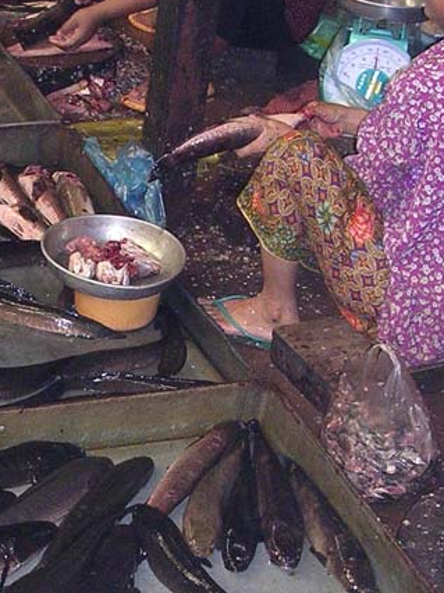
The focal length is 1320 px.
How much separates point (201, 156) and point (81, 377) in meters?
1.41

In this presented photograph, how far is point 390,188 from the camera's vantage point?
14.4 feet

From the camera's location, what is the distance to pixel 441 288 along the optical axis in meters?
4.26

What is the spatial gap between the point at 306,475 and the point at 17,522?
906 millimetres

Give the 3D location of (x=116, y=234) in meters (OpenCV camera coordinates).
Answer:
(-0.39, -0.23, 4.91)

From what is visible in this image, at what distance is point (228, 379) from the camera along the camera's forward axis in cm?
451

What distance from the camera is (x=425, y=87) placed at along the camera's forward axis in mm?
4060

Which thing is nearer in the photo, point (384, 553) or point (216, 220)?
point (384, 553)

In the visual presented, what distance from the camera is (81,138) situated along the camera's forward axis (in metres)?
5.55

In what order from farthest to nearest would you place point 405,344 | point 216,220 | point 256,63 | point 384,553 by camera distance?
point 256,63 → point 216,220 → point 405,344 → point 384,553

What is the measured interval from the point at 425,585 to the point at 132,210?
2.23 m

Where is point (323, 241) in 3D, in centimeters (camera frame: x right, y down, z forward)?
(34, -19, 453)

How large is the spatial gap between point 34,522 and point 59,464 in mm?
276

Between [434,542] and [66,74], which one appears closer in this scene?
[434,542]

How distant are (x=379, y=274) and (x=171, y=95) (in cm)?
154

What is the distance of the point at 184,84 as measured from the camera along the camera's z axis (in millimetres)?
5562

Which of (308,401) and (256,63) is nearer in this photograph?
(308,401)

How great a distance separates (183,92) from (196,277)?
2.71ft

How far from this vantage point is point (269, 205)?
4.59 meters

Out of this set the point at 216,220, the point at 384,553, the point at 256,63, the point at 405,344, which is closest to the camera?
the point at 384,553

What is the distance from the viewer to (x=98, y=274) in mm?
4613

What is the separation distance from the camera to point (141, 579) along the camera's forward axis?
146 inches

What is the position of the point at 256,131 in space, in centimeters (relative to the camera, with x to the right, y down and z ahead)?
(14, -66, 532)
